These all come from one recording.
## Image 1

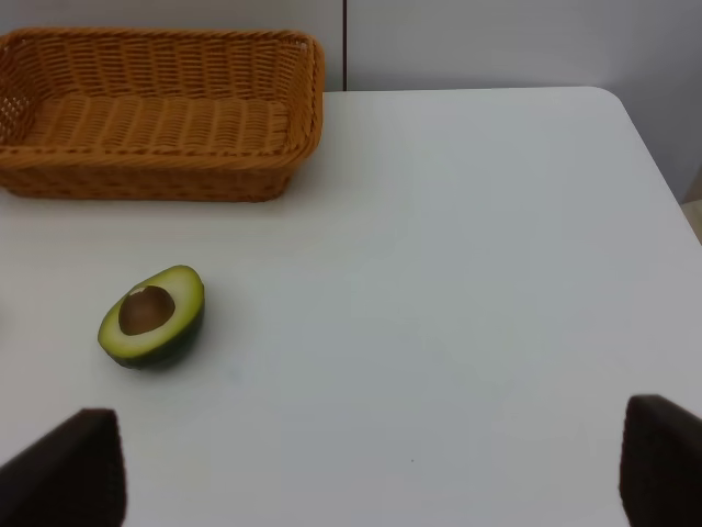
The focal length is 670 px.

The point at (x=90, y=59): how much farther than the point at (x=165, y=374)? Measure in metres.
0.189
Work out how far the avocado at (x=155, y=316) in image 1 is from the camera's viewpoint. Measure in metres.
0.429
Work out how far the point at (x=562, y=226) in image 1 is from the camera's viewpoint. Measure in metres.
0.559
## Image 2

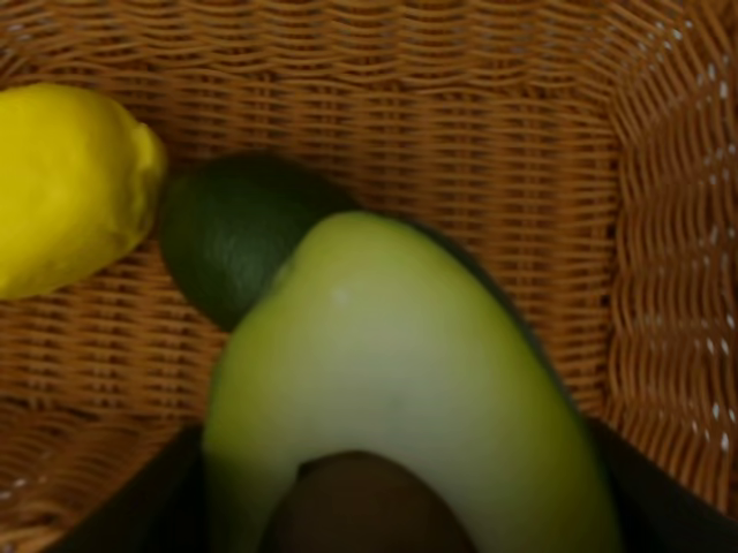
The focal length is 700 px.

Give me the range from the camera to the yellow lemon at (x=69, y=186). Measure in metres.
0.225
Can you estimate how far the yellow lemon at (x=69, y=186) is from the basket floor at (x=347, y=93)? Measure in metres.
0.111
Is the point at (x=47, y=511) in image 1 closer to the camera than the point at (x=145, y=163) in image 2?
yes
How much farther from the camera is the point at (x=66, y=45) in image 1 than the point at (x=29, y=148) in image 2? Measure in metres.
0.401
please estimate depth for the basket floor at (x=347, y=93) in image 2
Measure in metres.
0.279
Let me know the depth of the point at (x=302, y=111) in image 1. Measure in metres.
0.586
